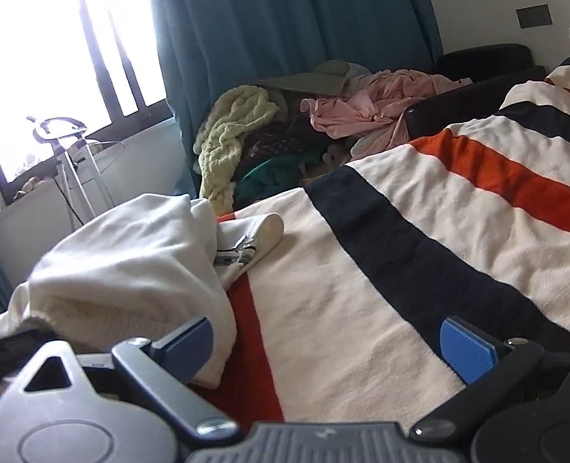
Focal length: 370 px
Operator: distance from camera to the surface at (450, 5)?
Robot: around 59.5 inches
Operator: Which has the larger distance to the camera, the surface at (554, 83) or the striped blanket at (497, 243)? If something is missing from the image, reply "N/A".
Robot: the surface at (554, 83)
Operator: Which is at a greater distance from the camera, the surface at (555, 227) or the surface at (74, 105)?
Robot: the surface at (74, 105)
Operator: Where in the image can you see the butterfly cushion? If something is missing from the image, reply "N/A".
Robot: N/A
Operator: Where in the image can you see a small tag? If something is missing from the image, reply "N/A".
Robot: (236, 255)
